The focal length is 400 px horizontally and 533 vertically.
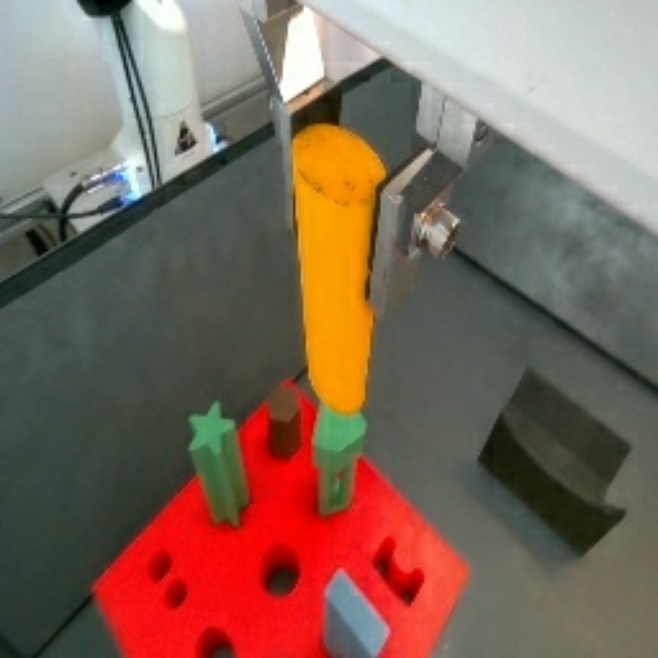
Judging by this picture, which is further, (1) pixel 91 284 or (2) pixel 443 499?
(2) pixel 443 499

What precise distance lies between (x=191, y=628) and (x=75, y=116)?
0.800 metres

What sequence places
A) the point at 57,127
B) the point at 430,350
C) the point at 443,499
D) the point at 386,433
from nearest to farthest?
1. the point at 443,499
2. the point at 386,433
3. the point at 430,350
4. the point at 57,127

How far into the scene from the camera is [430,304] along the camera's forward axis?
58.4cm

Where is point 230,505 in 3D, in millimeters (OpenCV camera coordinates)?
(-78, 111, 342)

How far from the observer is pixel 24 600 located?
345 mm

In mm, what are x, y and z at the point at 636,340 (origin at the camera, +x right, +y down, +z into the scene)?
(410, 9, 519)

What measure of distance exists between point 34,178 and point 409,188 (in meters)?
0.921

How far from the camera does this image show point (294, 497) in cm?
38.2

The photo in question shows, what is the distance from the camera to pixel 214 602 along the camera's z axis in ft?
1.093

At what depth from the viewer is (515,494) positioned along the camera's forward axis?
1.438ft

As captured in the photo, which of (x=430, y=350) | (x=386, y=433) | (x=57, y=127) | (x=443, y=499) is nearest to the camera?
(x=443, y=499)

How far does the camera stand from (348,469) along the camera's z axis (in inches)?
13.02

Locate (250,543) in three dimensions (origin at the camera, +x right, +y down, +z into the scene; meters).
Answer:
(-0.063, 0.142, 0.359)

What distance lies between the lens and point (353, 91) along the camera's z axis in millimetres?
567

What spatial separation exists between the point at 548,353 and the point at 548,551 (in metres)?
0.212

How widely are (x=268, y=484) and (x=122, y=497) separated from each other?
145 mm

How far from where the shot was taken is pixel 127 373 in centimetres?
39.7

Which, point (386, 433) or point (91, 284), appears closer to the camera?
point (91, 284)

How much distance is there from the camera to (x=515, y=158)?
0.602 meters

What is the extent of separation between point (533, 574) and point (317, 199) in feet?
1.339

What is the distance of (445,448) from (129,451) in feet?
1.121

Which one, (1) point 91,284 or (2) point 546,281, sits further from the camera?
(2) point 546,281
